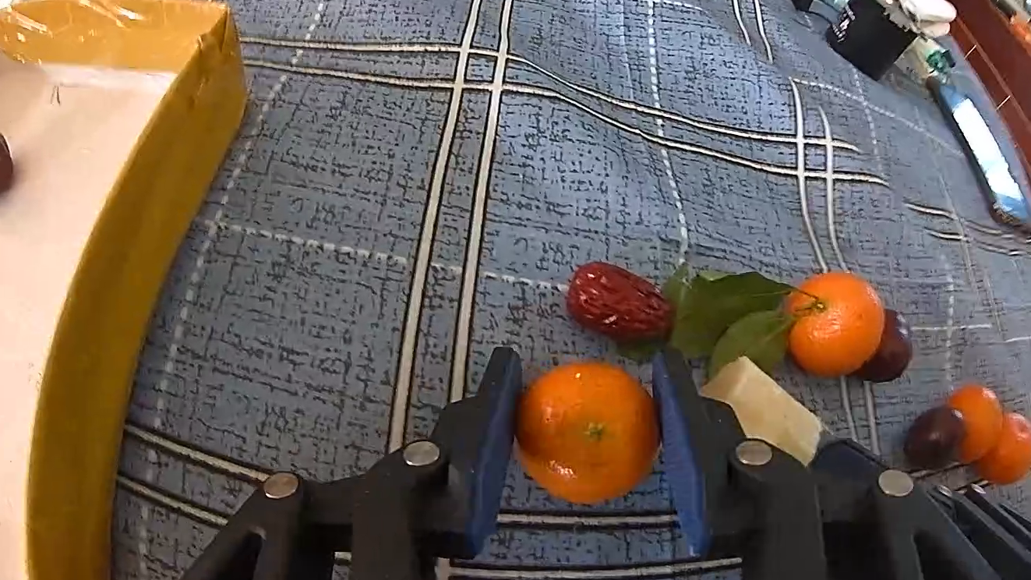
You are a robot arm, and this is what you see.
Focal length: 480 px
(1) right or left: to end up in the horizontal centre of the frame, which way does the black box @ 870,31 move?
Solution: Left
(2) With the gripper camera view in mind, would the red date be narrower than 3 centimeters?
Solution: Yes
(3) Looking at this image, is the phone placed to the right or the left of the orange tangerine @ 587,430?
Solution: Right
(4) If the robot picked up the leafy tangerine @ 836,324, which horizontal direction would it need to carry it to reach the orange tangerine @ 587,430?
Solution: Left
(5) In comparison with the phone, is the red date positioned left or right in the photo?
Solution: Left
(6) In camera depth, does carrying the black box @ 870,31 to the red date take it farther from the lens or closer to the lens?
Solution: Closer
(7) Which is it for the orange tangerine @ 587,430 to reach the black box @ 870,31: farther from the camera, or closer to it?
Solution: Farther
